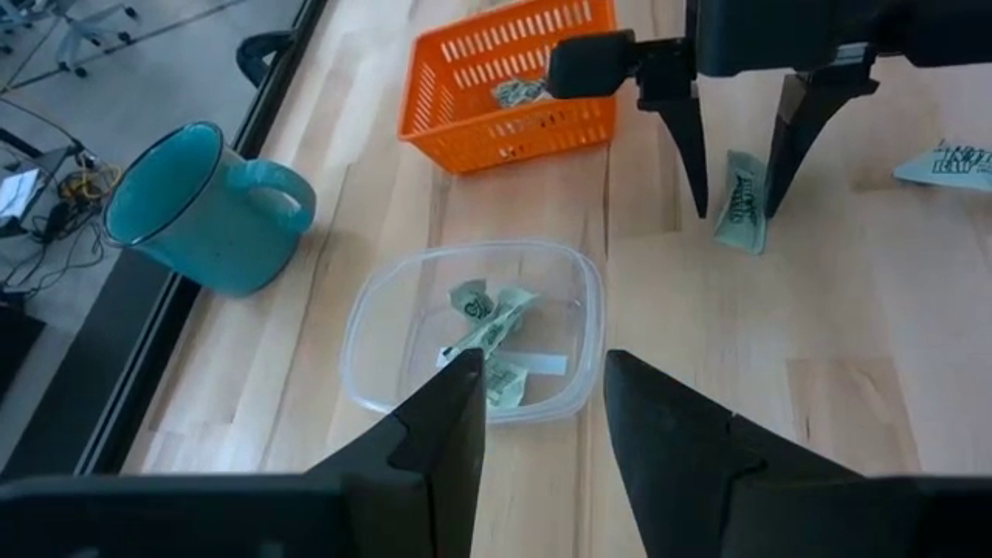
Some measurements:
Operator check: the packet left or right of TCP?
Right.
Teleop check: in the wrist view, should I jog up or down to line up with the packet, and how far?
0.4 centimeters up.
